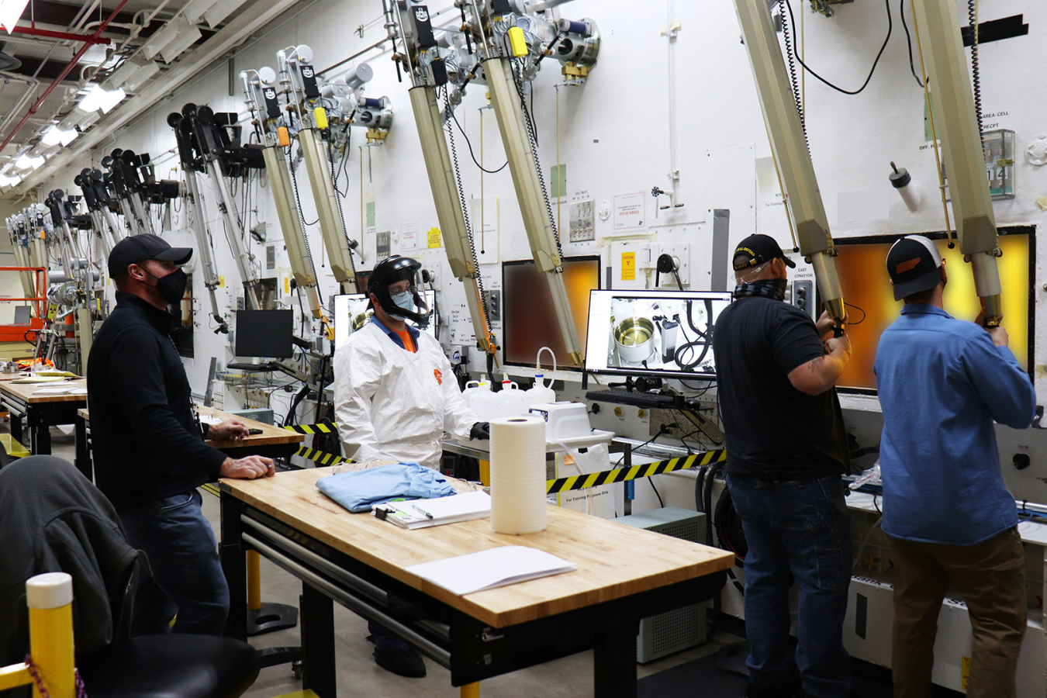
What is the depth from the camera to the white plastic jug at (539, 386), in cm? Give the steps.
Edge pixels: (542, 347), (539, 404)
True span across the view ≈ 27.1 cm
Span in the image = √((542 - 539)² + (404 - 347)²) = 57 px
Focal length ≈ 810 px
Distance = focal length × true span / span in the image = 810 × 27.1 / 57 = 385.1 cm
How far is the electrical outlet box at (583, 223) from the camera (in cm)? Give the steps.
Edge pixels: (581, 201), (581, 241)
True span across the view ≈ 23.4 cm
Span in the image = 241 - 201 = 40 px
Distance = focal length × true span / span in the image = 810 × 23.4 / 40 = 473.9 cm
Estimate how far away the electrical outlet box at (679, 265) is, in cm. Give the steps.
Edge pixels: (672, 243), (672, 287)
True span across the view ≈ 22.3 cm
Span in the image = 287 - 243 = 44 px
Distance = focal length × true span / span in the image = 810 × 22.3 / 44 = 410.5 cm
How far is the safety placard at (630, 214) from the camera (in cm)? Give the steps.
Edge pixels: (628, 193), (628, 230)
True span across the view ≈ 20.1 cm
Span in the image = 230 - 193 = 37 px
Distance = focal length × true span / span in the image = 810 × 20.1 / 37 = 440.0 cm
